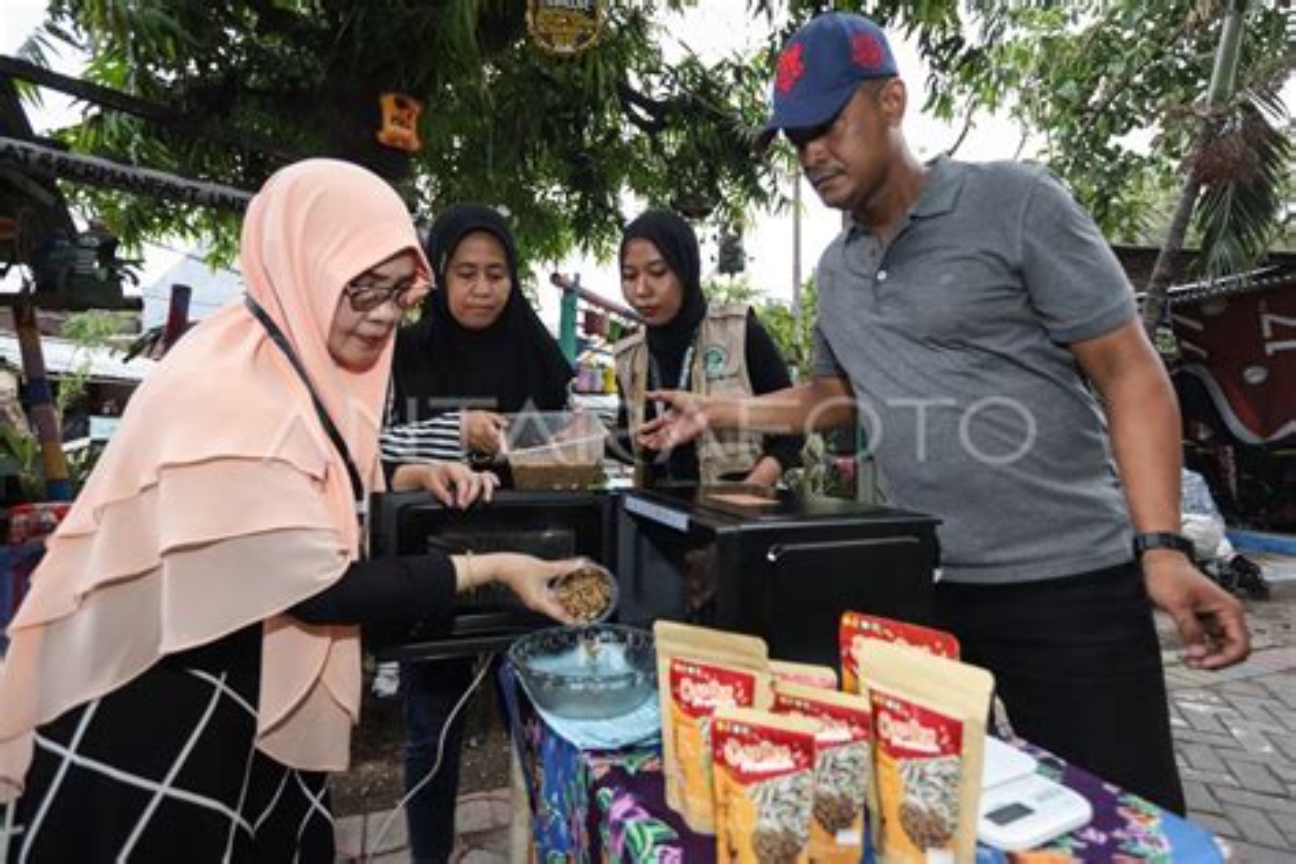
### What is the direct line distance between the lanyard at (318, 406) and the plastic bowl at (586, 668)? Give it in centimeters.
48.3 centimeters.

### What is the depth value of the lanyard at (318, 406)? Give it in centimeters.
123.1 centimeters.

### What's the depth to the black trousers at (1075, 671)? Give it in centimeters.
123.8 centimeters.

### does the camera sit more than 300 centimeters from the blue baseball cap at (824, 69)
No.

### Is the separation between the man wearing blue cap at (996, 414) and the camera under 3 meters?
Yes.

